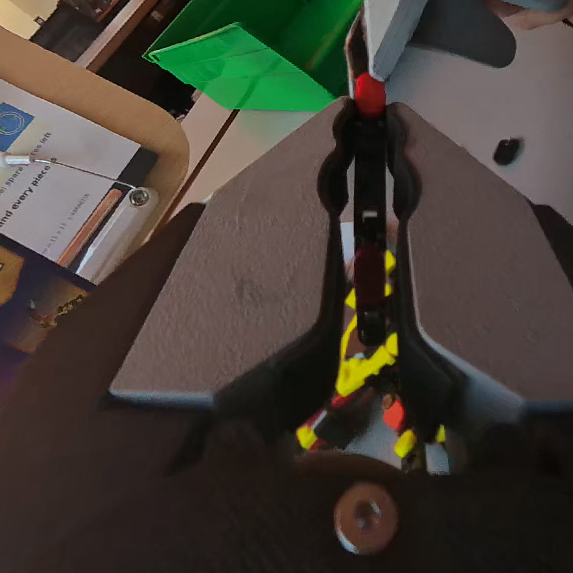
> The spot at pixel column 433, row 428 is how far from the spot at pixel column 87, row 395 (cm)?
13.2 centimetres.
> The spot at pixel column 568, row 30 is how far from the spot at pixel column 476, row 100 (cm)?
5.9 centimetres.
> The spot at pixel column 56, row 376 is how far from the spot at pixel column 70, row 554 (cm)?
2.4 centimetres.
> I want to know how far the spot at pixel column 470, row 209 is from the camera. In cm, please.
8.9 centimetres.
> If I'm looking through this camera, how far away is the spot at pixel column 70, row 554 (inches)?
2.3 inches.
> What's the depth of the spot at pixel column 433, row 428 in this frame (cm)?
18.0 centimetres.
